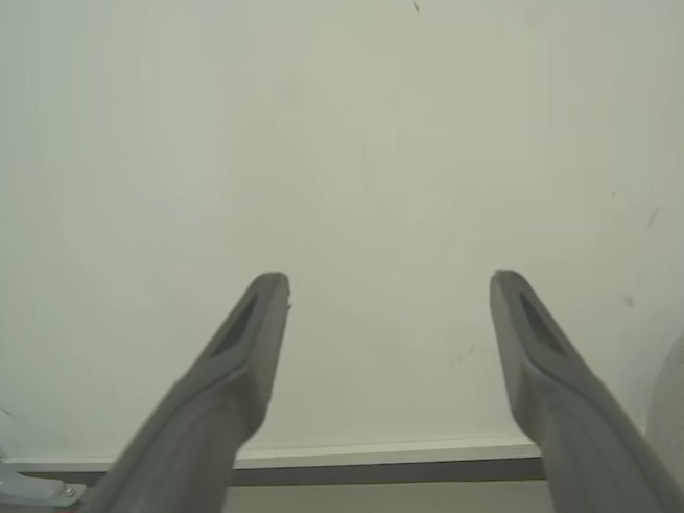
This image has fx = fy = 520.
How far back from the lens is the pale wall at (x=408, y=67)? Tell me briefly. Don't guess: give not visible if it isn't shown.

About 49.3 cm from the camera.

